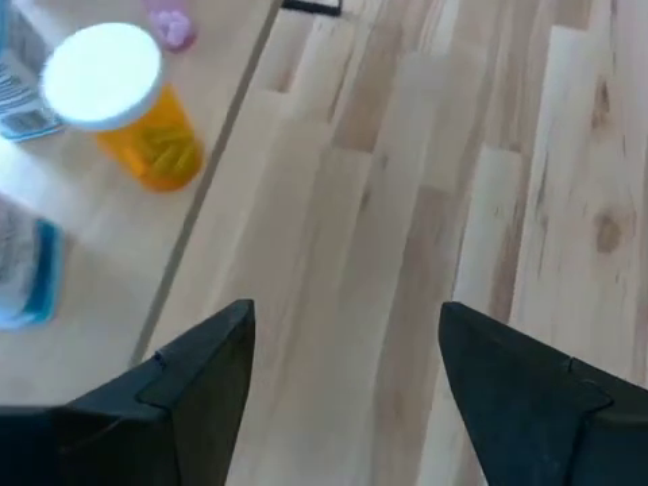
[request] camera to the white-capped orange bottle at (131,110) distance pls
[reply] 0.159 m or so.
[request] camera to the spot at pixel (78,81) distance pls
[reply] 0.162 m or so.
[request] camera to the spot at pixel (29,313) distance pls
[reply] 0.185 m or so.
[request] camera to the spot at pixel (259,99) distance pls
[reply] 0.413 m or so.
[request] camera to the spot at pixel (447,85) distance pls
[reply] 0.406 m or so.
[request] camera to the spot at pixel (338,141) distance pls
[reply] 0.394 m or so.
